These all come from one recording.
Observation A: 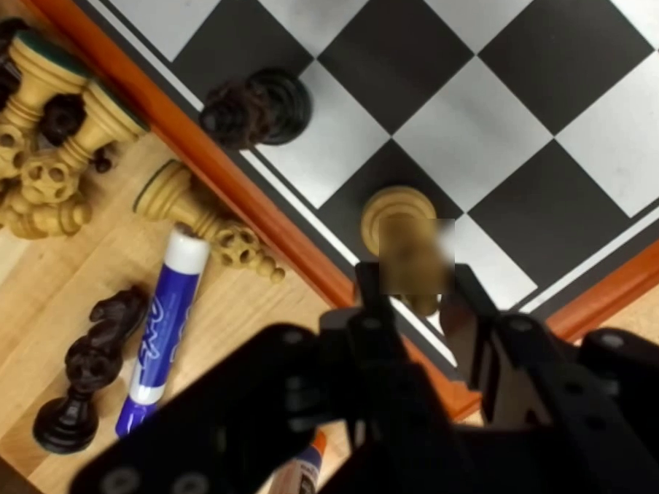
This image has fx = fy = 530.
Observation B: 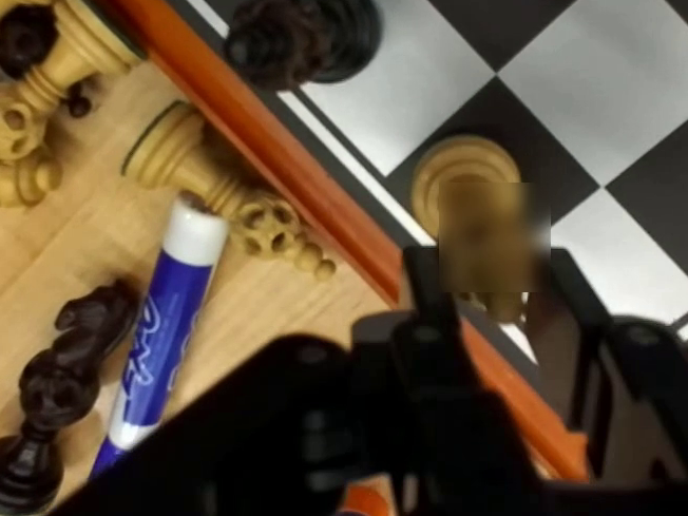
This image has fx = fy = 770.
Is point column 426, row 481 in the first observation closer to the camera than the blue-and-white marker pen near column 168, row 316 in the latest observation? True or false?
true
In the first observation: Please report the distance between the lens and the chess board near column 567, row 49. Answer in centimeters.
roughly 17.8 centimetres
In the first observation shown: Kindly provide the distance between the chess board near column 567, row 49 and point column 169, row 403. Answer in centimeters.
roughly 16.5 centimetres
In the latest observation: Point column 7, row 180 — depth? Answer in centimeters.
roughly 23.0 centimetres
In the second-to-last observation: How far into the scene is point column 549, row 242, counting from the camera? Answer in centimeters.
roughly 19.7 centimetres
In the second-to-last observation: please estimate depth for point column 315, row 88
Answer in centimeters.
roughly 19.6 centimetres
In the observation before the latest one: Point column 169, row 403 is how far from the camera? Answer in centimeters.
roughly 9.7 centimetres
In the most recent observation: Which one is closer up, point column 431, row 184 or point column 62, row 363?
point column 431, row 184
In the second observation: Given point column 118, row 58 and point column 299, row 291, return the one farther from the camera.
point column 299, row 291
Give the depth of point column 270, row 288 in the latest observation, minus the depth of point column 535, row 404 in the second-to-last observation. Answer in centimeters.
15.4 centimetres
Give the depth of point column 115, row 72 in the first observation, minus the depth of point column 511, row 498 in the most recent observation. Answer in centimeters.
12.8 centimetres
